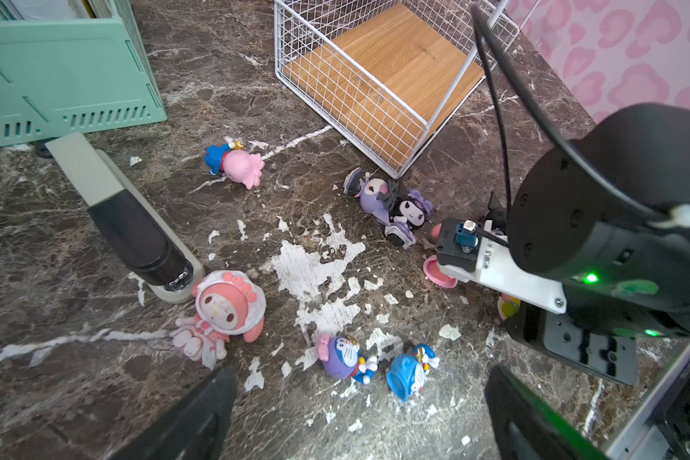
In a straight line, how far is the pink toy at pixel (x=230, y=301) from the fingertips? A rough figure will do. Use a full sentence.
The Euclidean distance from the gripper fingertips to the pink toy at pixel (x=230, y=301) is 5 in.

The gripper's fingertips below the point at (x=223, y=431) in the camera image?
No.

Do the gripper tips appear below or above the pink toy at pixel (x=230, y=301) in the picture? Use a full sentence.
In the picture, the gripper tips are below the pink toy at pixel (x=230, y=301).

